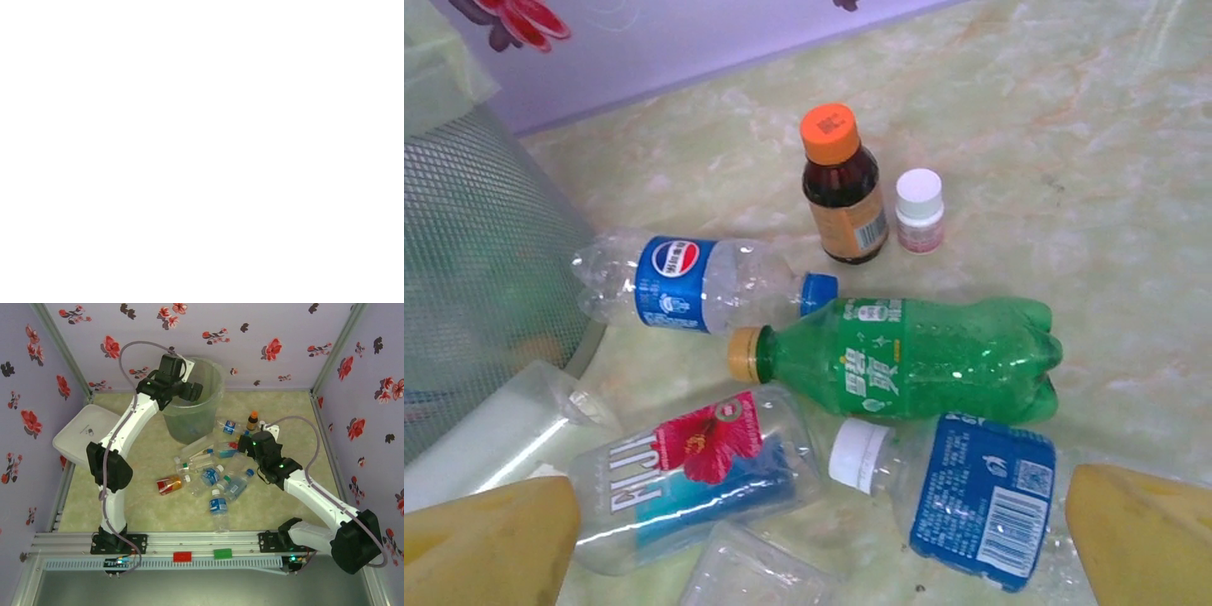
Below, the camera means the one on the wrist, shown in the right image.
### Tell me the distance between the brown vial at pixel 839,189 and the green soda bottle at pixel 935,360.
Approx. 105 millimeters

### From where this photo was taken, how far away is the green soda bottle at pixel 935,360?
Approx. 220 millimeters

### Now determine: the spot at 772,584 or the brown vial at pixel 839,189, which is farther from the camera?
The brown vial at pixel 839,189

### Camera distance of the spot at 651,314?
Approx. 283 millimeters

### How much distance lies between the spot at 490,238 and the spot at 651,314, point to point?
Approx. 88 millimeters

